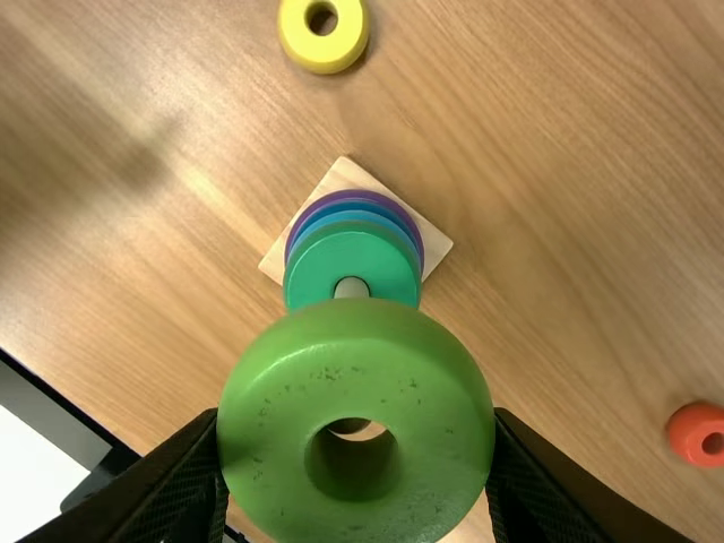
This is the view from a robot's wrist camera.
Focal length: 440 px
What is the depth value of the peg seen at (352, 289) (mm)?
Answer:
173 millimetres
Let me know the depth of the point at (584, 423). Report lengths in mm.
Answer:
309 millimetres
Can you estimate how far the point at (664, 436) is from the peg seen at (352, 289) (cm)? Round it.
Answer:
28 centimetres
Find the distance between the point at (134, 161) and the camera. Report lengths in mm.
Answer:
264 millimetres
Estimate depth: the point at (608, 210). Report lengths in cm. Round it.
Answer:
27 centimetres
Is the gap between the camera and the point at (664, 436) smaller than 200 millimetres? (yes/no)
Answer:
no
